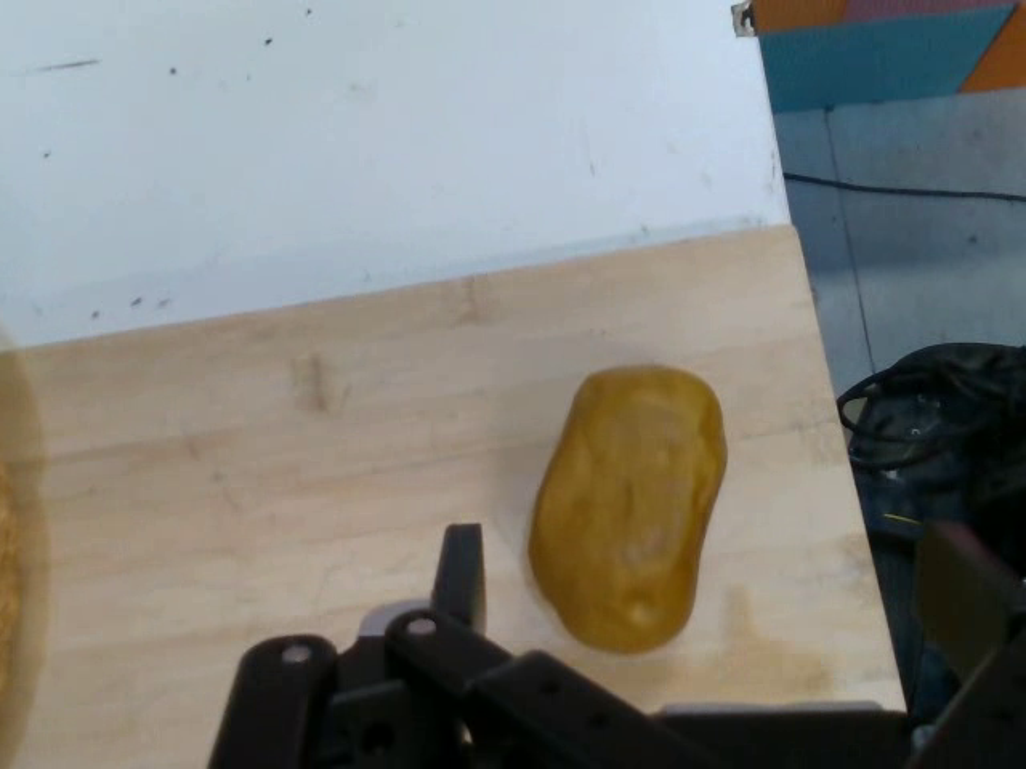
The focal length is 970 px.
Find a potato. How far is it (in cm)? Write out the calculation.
Location: (630, 505)
Endpoints: (591, 646), (659, 365)
Size in pixels = √((659 − 591)² + (646 − 365)²) = 289 px
Actual size ≈ 9.3 cm
Distance from the camera = focal length × actual size / size in pixels = 970 × 9.3 / 289 = 31.2 cm
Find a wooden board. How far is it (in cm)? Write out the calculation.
Location: (289, 465)
Endpoints: (27, 537), (847, 467)
Size in pixels = √((847 − 27)² + (537 − 467)²) = 823 px
Actual size ≈ 30.1 cm
Distance from the camera = focal length × actual size / size in pixels = 970 × 30.1 / 823 = 35.5 cm
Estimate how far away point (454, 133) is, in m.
0.414
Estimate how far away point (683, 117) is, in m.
0.407
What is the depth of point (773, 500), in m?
0.345
